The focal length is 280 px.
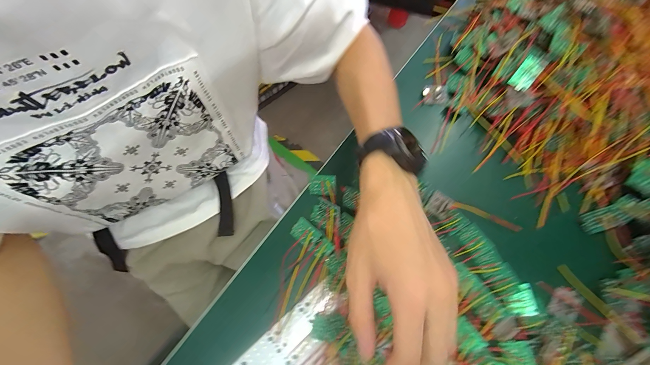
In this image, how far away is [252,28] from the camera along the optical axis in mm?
274

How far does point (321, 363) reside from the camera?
0.310 meters

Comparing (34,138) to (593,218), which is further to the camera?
(593,218)

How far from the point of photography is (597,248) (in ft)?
1.172

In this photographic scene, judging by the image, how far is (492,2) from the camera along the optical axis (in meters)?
0.456

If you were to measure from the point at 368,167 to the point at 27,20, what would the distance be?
9.69 inches

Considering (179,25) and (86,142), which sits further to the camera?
(86,142)

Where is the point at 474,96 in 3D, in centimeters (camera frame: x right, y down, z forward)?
(21.7, -12.6, 40.2)

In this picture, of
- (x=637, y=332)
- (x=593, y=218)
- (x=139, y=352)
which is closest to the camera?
(x=637, y=332)

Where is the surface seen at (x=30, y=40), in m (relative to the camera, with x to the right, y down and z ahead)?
(-0.187, -0.090, 0.175)

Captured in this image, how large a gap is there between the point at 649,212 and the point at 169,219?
668 millimetres

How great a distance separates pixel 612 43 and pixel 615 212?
0.703ft

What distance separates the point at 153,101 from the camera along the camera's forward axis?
0.284 metres

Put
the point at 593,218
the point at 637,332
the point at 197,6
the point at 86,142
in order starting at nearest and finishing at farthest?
1. the point at 197,6
2. the point at 86,142
3. the point at 637,332
4. the point at 593,218

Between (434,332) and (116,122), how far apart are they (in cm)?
33.6

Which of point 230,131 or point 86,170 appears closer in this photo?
point 86,170

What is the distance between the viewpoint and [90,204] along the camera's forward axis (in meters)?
0.323

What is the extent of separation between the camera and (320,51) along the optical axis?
31.4cm

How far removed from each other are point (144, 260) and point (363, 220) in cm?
41.7

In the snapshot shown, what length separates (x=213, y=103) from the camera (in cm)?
32.6

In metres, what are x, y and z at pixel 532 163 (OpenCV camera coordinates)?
(0.290, -0.027, 0.386)

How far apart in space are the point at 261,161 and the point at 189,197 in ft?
0.419

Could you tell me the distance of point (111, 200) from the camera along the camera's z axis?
0.337m
